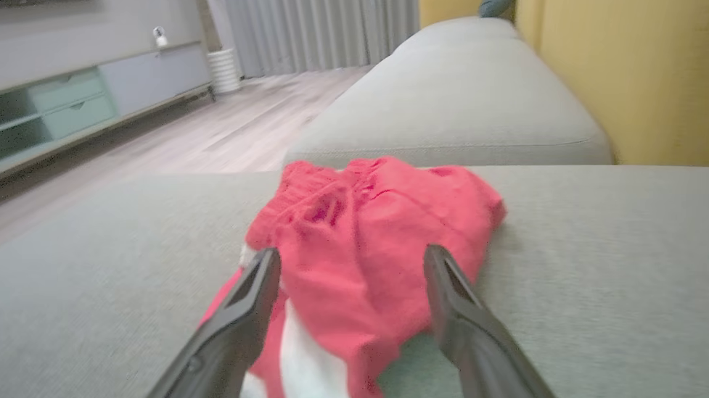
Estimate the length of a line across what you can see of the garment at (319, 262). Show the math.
Physical size ≈ 10.4 cm
Edge pixels: (253, 223), (426, 327)
Apparent size = √((426 − 253)² + (327 − 223)²) = 202 px
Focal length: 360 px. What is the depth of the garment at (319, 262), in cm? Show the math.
Depth = focal length × physical size ÷ apparent size = 360 × 10.4 ÷ 202 = 18.5 cm
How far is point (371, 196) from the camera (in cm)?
21.0
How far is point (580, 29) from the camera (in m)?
0.78
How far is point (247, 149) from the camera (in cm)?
181.2
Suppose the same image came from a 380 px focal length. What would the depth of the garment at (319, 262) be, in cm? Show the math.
Depth = focal length × physical size ÷ apparent size = 380 × 10.4 ÷ 202 = 19.6 cm
